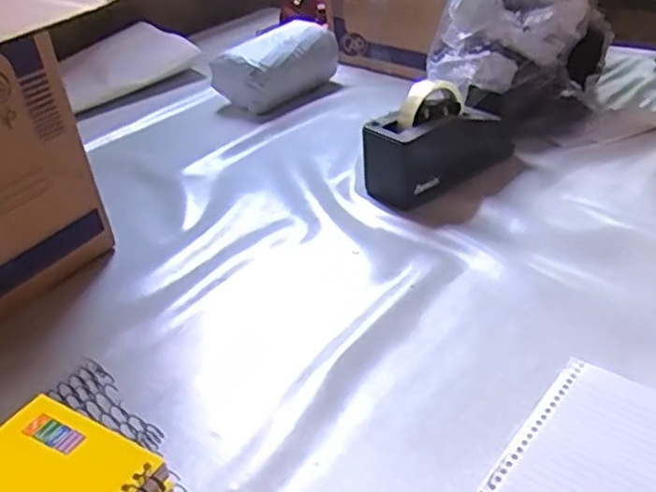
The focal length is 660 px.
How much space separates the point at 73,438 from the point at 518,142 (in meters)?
0.697

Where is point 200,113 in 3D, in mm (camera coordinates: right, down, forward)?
(-207, -215, 1074)

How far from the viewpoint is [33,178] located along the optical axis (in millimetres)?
630

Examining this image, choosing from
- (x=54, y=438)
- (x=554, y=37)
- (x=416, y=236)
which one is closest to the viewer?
(x=54, y=438)

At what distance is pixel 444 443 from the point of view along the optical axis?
1.638ft

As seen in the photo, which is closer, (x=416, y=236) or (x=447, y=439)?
(x=447, y=439)

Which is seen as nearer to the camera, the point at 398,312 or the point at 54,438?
the point at 54,438

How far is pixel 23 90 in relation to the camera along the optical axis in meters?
0.623

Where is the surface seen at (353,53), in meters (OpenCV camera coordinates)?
(0.044, -0.338, 1.159)

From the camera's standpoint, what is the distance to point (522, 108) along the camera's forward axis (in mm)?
853

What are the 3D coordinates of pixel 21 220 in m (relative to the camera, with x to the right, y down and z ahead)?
(-0.296, -0.025, 0.638)

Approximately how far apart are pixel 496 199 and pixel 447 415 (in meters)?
0.334

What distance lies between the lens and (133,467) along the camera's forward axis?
0.935 feet

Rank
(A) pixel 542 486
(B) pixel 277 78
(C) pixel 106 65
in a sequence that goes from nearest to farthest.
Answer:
(A) pixel 542 486
(B) pixel 277 78
(C) pixel 106 65

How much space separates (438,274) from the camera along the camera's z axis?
670 millimetres

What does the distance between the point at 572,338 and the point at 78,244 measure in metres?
0.506

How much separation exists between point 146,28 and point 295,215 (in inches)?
27.18

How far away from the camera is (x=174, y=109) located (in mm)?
1098

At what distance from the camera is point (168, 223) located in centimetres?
81.5

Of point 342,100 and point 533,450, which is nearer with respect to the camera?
point 533,450

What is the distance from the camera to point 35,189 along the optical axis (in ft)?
2.088

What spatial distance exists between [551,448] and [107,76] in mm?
998

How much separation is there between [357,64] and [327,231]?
19.98 inches
